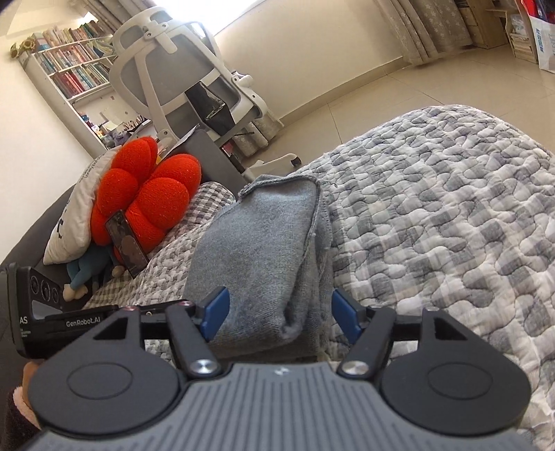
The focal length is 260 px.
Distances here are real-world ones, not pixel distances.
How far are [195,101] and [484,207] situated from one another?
40.48 inches

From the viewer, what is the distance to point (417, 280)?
0.498 feet

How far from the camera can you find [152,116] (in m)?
0.891

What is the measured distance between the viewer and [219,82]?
0.974 meters

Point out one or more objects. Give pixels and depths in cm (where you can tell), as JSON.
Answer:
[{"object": "bookshelf", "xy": [73, 69]}, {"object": "white pillow", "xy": [73, 222], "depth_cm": 54.5}, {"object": "red cushion", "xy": [145, 194], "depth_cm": 55.4}, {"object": "white office chair", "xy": [180, 73], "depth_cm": 84.8}, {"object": "bed cover", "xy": [433, 226], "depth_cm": 17.1}, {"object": "folded sweater", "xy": [256, 250], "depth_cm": 17.6}]

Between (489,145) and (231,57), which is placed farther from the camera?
(231,57)

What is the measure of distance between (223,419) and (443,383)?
0.053 meters

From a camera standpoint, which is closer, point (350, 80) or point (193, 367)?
point (193, 367)

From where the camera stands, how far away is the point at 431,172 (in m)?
0.208

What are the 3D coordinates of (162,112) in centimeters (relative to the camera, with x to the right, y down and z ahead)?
(-47.6, -47.8, 89.1)

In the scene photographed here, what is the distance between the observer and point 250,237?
7.33 inches

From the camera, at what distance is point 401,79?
4.876 feet

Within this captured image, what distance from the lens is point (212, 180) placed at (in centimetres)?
80.9

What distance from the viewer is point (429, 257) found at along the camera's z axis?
0.157 meters

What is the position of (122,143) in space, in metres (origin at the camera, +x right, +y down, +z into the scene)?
(-0.875, -0.479, 1.181)

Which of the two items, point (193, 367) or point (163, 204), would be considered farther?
point (163, 204)

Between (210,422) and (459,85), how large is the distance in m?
1.652

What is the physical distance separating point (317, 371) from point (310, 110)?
2.199 metres
